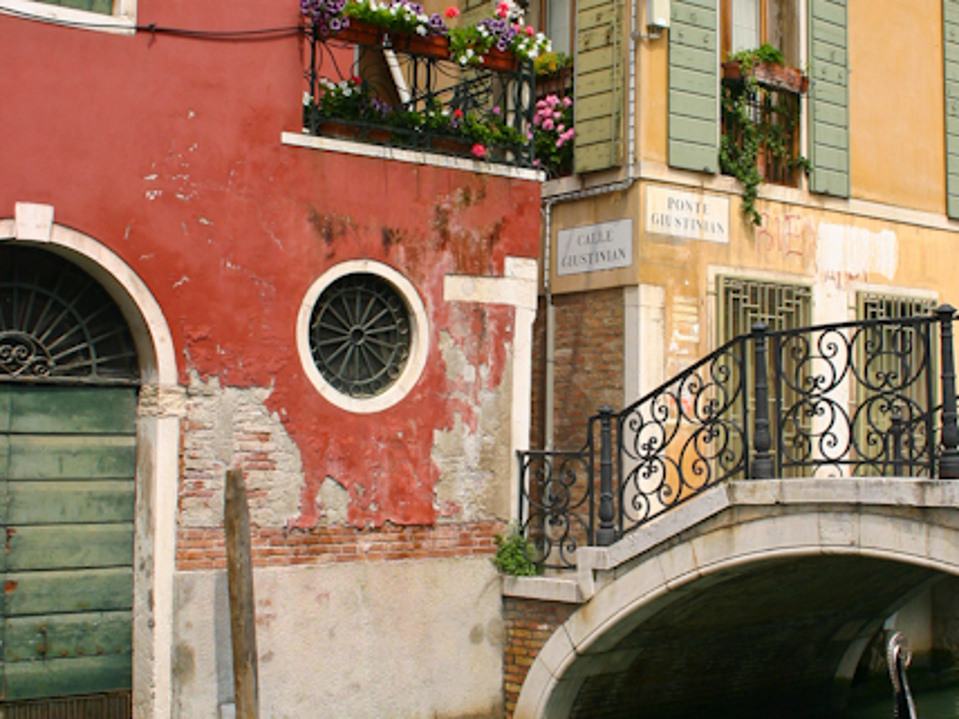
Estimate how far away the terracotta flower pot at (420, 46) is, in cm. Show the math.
Opposite edges: (392, 45), (449, 47)
Real size ~ 36.6 cm
Apparent size = sqrt((449 - 392)**2 + (47 - 45)**2) = 57 px
Focal length ~ 1340 px
Distance = focal length * real size / apparent size = 1340 * 36.6 / 57 = 860.4 cm
